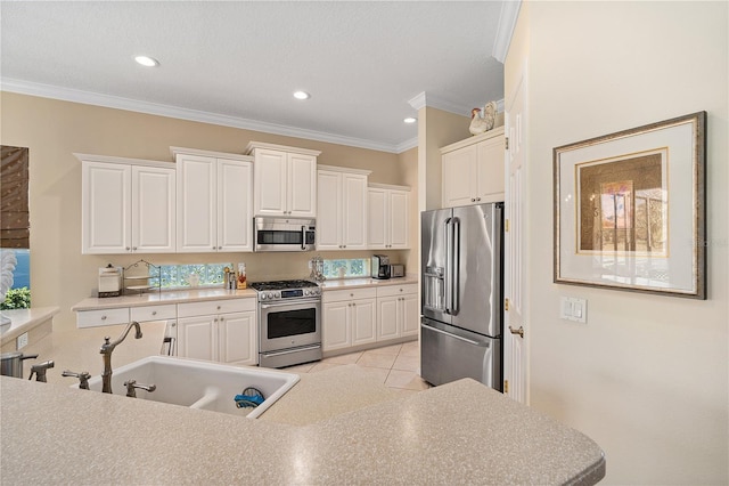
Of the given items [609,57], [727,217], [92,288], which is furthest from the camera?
[92,288]

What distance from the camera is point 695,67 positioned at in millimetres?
1111

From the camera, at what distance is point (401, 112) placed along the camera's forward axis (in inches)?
149

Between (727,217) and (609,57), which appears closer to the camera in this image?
(727,217)

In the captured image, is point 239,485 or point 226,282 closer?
point 239,485

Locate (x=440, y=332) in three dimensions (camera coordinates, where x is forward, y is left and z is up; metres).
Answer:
(2.99, -0.69, -0.82)

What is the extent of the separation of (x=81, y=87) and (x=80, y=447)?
3.85 m

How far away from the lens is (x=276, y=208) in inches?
148

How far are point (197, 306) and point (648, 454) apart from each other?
3.35 metres

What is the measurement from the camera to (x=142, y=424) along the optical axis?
0.59 metres

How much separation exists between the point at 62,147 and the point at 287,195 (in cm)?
217

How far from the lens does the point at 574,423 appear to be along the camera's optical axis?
149cm

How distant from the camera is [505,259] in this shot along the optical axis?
2.38 meters

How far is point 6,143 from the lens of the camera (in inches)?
118

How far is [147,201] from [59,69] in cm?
124

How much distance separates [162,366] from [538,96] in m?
2.20

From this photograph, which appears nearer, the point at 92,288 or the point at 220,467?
the point at 220,467

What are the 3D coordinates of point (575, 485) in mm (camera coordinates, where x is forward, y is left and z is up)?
(485, -313, -358)

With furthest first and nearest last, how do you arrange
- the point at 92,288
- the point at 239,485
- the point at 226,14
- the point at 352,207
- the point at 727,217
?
the point at 352,207, the point at 92,288, the point at 226,14, the point at 727,217, the point at 239,485

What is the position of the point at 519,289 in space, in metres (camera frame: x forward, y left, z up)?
(1.94, -0.92, -0.27)

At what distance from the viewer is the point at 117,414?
0.63m

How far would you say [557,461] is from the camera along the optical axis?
52 centimetres

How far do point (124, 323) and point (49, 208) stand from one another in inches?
54.0
